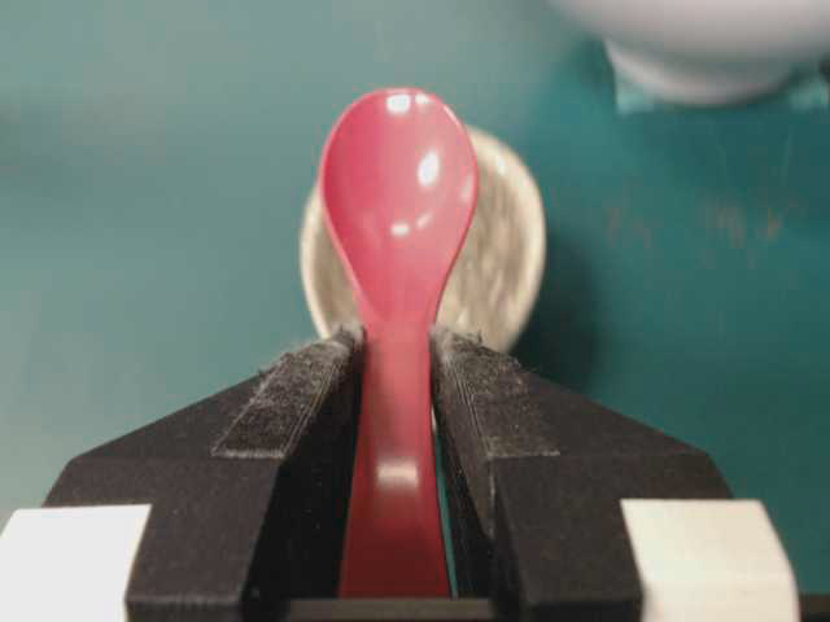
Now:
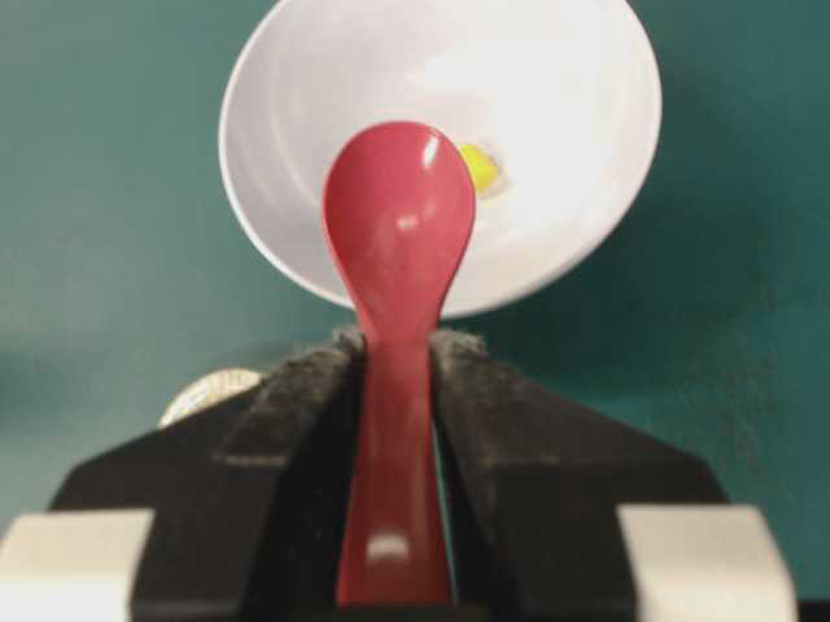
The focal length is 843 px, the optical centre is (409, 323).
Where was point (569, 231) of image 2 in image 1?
out of view
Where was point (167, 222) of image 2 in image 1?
[352, 47]
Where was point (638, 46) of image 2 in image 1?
out of view
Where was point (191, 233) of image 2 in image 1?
[379, 58]
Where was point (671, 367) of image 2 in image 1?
out of view
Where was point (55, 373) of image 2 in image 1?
[188, 168]
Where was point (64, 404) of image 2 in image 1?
[193, 198]
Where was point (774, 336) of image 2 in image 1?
out of view
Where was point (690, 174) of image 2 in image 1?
out of view
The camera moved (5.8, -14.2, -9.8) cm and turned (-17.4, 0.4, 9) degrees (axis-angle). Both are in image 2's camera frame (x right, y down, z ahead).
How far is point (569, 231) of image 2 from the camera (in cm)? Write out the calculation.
Match in image 1: out of view, so can't triangulate
Depth by eye ~ 29.5 cm
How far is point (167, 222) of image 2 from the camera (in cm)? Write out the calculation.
Match in image 1: (352, 47)
Lens distortion: small
With the camera's turn undone = (352, 47) rotated by (17.4, -0.4, -9) degrees = (264, -262)
Shift in y = -262 - 222 = -484 px
Pixels from centre = -262 - 323 = -585 px
Depth = (focal length * move down - pixels from centre * move ahead) / shift = (843 * (-14.2) - (-585) * (-9.8)) / (-484) = (-11970.6 - 5733) / (-484) = -17703.6 / (-484) = 36.6 cm
